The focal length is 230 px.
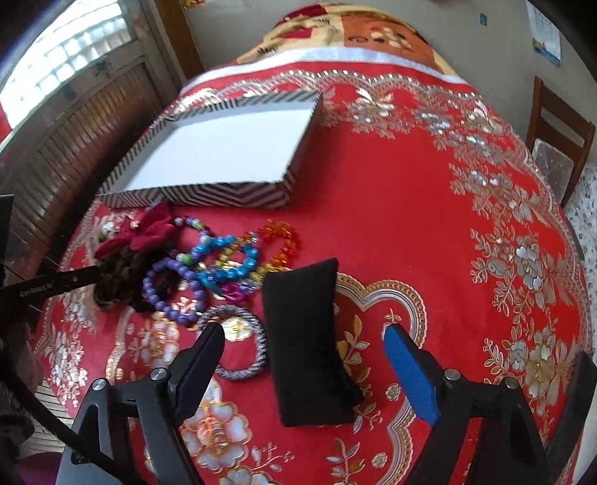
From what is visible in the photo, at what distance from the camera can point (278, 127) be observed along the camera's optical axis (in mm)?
311

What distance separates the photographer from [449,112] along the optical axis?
0.305 m

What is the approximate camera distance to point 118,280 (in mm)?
182

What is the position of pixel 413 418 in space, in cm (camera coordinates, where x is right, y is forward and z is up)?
(7.9, 10.8, -11.6)

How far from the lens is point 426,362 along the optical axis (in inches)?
2.78

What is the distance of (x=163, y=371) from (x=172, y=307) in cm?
13.4

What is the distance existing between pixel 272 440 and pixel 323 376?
66 millimetres

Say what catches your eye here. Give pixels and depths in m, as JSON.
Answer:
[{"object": "striped box", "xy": [208, 195], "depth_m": 0.219}, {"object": "red cloth", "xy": [411, 224], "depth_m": 0.192}]

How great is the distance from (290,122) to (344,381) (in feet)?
1.085

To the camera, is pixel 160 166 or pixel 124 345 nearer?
pixel 124 345

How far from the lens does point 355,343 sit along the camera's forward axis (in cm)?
14.5

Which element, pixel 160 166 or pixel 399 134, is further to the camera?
pixel 160 166

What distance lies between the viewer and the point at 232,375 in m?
0.137

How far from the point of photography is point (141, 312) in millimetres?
182

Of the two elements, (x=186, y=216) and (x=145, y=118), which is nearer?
(x=186, y=216)

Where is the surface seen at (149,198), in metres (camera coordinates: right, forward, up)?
(-0.186, 0.244, 0.059)

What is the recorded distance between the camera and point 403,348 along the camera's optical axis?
8.3cm

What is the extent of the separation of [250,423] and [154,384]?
102mm
